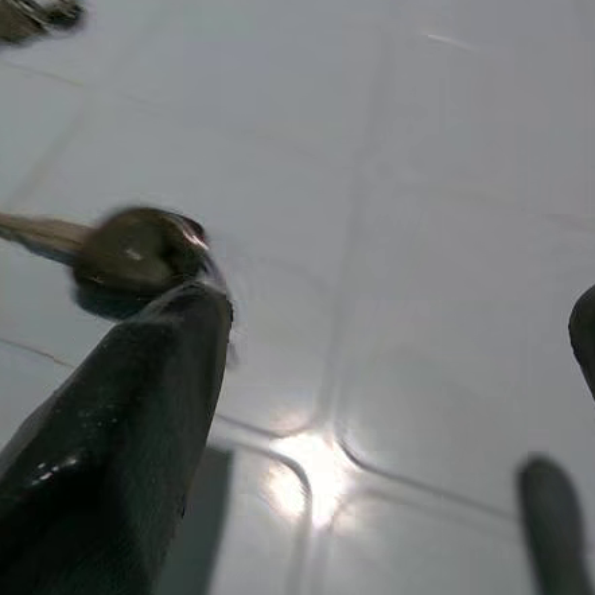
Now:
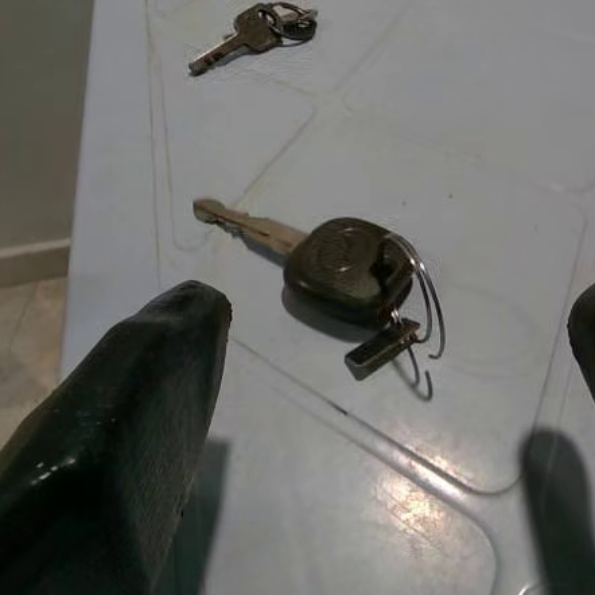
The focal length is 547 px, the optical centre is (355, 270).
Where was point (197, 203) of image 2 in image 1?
out of view
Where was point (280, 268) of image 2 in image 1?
[69, 267]
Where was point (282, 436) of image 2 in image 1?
hidden
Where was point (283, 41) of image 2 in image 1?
[48, 32]
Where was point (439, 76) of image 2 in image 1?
[218, 61]
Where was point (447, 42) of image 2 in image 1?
[224, 28]
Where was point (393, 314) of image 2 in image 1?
hidden
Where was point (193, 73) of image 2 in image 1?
out of view
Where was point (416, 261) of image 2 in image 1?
[203, 241]
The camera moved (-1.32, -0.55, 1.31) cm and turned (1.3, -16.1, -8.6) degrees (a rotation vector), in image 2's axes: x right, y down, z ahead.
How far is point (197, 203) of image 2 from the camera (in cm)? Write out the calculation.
Match in image 1: out of view, so can't triangulate
Depth by eye ≈ 17.6 cm
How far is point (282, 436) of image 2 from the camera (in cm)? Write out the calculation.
Match in image 1: hidden, so can't triangulate
Depth by eye ≈ 12.5 cm
